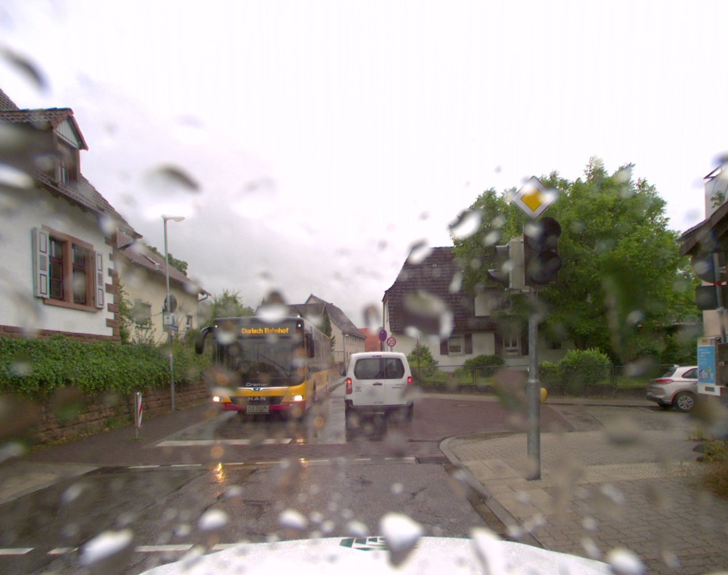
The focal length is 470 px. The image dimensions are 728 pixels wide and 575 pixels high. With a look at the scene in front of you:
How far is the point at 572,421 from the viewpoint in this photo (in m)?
11.9

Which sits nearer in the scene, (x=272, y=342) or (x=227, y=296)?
(x=272, y=342)

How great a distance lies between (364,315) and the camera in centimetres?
1179

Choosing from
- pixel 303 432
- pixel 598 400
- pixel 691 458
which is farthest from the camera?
pixel 598 400

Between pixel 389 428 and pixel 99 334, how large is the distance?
402 inches

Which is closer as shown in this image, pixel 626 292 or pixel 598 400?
pixel 598 400

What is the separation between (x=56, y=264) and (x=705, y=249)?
15.1 meters

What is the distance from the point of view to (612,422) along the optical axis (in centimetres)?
1163

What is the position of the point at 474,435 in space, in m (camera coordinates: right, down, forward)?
(2.38, 3.13, 9.60)

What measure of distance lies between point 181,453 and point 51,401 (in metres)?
3.36

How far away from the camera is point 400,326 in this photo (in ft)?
97.0

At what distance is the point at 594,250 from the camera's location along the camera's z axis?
21.8 m

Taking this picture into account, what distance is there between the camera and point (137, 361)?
13.3 metres

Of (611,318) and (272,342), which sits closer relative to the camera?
(272,342)

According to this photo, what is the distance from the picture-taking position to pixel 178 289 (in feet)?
95.4

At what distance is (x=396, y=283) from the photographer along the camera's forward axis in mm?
32838

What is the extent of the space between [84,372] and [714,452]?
11.6 m

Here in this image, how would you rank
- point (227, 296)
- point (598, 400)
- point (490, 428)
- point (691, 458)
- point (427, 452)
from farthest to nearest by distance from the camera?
point (227, 296), point (598, 400), point (490, 428), point (427, 452), point (691, 458)

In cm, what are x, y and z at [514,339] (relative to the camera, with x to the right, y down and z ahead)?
(986, 339, 3006)

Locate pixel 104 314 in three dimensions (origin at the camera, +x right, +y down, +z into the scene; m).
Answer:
(-8.43, 0.92, 15.39)

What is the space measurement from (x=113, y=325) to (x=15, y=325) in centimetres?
421

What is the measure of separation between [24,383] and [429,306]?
24812 millimetres

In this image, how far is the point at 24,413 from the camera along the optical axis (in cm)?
873
